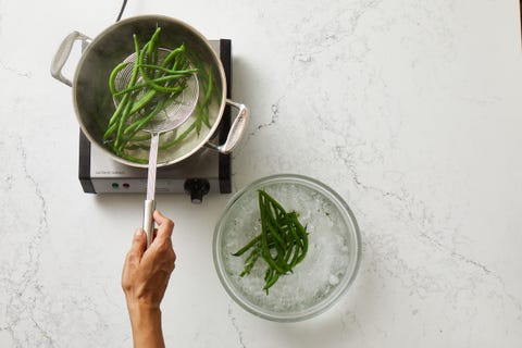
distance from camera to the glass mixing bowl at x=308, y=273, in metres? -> Depth: 1.42 meters.
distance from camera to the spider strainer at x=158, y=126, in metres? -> Depth: 1.39 meters.
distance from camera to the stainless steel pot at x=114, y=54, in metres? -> Depth: 1.39 meters.
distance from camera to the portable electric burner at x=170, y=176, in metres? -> Depth: 1.41 meters.
